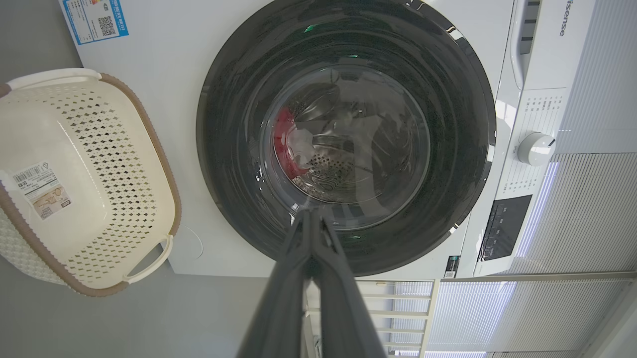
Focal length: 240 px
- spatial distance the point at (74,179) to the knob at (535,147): 72.9 cm
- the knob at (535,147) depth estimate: 34.6 cm
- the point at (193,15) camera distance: 32.5 cm
